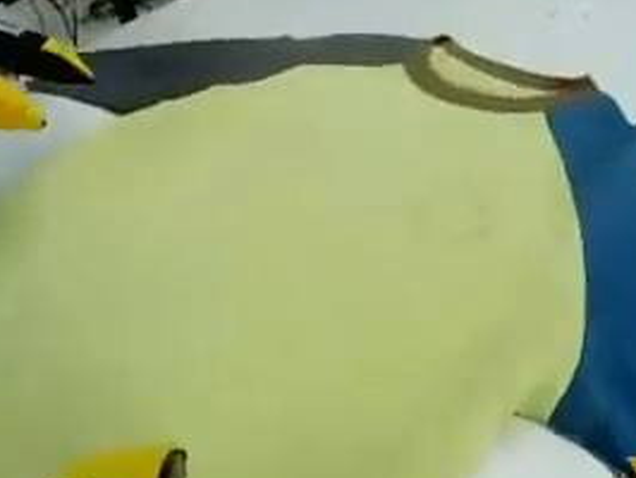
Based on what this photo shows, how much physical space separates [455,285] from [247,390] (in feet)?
0.29

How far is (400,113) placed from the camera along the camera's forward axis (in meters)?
0.29

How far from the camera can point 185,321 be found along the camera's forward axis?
0.684 feet

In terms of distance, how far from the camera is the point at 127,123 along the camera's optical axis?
351mm

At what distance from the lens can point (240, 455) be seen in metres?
0.16

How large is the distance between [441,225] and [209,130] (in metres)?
0.17

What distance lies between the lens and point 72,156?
0.34m

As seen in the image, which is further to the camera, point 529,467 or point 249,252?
point 249,252

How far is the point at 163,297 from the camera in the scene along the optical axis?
22.0 centimetres

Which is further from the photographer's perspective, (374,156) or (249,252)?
(374,156)

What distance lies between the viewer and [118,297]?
0.743 ft

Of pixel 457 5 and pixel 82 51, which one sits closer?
pixel 457 5

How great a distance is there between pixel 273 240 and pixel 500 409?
12.8 cm

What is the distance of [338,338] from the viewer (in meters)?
0.19

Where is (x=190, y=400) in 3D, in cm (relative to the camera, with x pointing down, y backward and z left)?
(6.0, -17.9, 4.9)

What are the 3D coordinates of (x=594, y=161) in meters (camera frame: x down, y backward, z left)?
(-0.039, -0.224, -0.137)

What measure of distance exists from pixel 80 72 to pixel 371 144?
0.21m

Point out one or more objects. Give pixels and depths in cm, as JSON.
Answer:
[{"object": "garment", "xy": [268, 326], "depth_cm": 19.8}]
